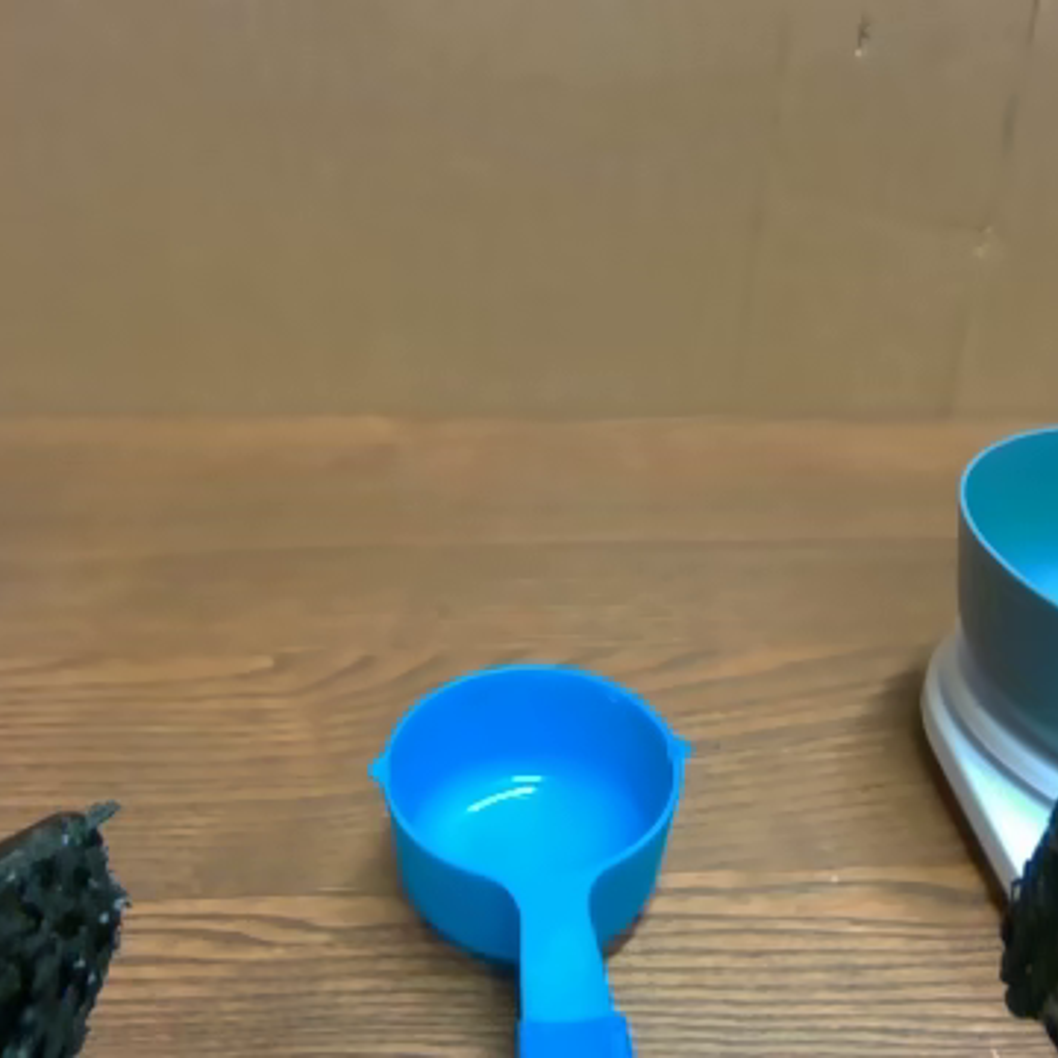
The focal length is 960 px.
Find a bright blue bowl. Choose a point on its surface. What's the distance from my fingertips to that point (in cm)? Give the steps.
Where the fingertips would meet: pixel (572, 868), depth ≈ 9.5 cm
Bright blue bowl: pixel (530, 765), depth ≈ 32.2 cm
Forward = object depth − fingertip depth = 32.2 − 9.5 = 22.7 cm
Right of the fingertips ≈ -1.7 cm
Down from the fingertips ≈ 4.6 cm
Straight-line distance = √(forward² + right² + down²) = √(22.7² + (-1.7)² + 4.6²) = 23.2 cm
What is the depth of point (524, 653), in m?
0.399
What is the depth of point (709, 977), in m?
0.272
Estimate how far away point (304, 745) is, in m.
0.347
